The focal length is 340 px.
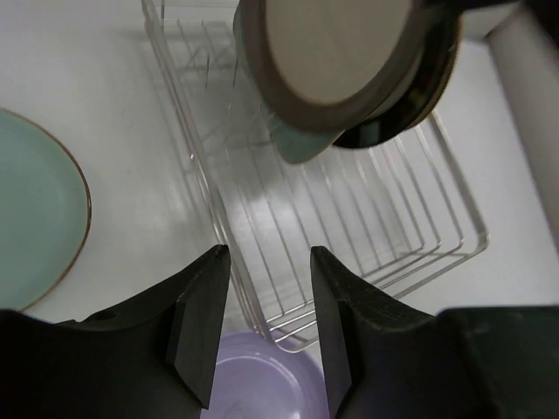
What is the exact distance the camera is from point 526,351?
3.1 cm

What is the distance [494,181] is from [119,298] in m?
0.65

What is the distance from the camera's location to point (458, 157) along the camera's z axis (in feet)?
1.98

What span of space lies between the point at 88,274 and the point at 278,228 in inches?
8.05

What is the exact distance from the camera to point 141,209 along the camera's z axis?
35.2cm

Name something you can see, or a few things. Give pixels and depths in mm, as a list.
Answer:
- pale green plate (35, 219): 306 mm

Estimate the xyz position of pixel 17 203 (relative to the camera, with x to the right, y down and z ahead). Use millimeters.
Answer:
(-238, -10, 305)

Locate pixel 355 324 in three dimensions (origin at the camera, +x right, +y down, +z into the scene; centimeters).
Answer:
(1.4, 2.2, 6.7)

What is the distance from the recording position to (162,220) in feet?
1.18

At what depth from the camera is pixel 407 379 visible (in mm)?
46

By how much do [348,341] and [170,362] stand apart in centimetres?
3.8

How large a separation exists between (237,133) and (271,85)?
0.381 ft

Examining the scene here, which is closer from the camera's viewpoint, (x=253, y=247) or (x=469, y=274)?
(x=253, y=247)

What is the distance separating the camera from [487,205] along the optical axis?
1.975 ft

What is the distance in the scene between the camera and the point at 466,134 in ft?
2.07

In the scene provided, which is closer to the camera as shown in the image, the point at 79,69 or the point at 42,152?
the point at 42,152

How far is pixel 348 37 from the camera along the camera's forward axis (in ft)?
0.81

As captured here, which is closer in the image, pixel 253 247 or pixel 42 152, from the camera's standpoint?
pixel 42 152
